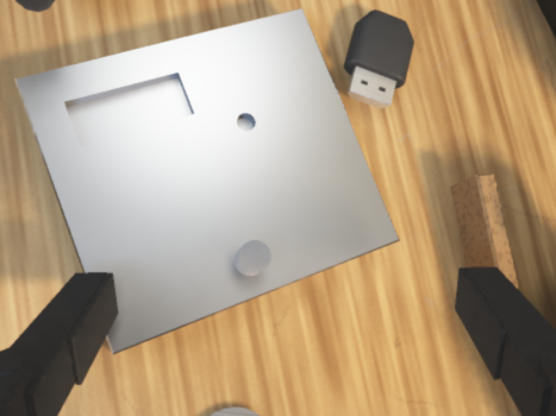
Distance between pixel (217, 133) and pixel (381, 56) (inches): 2.4
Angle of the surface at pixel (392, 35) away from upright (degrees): 89
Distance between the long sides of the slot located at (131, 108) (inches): 0.5
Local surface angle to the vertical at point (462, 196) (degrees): 0
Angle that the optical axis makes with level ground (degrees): 71
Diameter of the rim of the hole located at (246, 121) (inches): 0.2
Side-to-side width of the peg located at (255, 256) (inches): 0.3
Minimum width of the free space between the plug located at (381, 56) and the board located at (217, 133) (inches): 0.3
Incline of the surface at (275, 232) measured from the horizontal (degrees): 0
